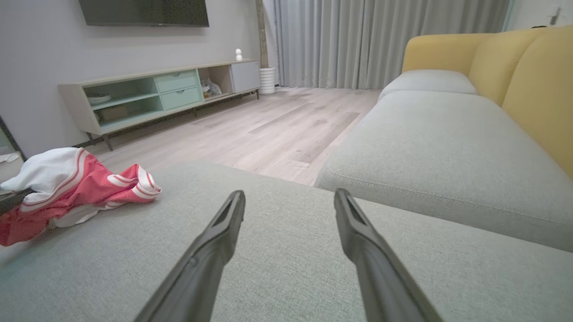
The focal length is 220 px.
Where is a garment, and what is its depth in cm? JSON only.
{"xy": [76, 188], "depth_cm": 35.4}
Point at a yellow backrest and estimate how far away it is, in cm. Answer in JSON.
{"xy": [528, 81], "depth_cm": 85.0}
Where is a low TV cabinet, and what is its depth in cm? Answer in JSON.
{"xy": [148, 94], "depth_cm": 188.0}
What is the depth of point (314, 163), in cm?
131.2
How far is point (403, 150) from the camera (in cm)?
55.9
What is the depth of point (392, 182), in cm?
48.3
